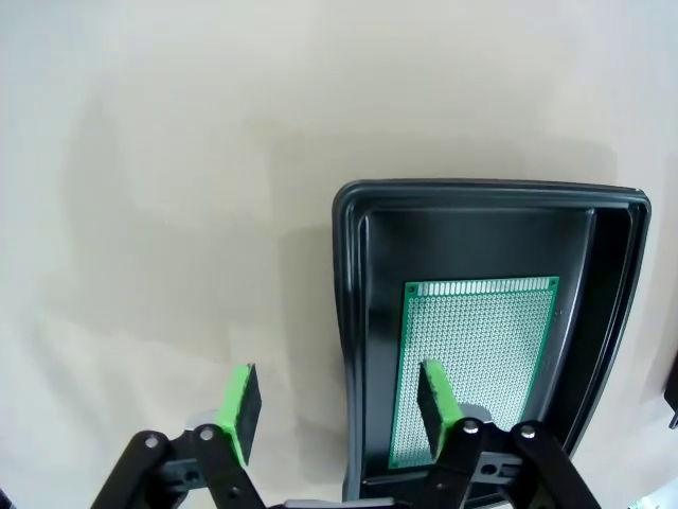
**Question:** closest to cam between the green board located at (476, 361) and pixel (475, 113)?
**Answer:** pixel (475, 113)

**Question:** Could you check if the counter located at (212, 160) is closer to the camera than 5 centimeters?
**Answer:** no

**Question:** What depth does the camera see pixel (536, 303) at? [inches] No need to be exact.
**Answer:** 7 inches

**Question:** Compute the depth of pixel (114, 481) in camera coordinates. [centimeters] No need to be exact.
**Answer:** 7 centimeters

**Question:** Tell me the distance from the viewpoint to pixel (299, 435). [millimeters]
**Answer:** 174 millimeters

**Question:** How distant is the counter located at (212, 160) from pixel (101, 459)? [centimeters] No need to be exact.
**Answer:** 17 centimeters

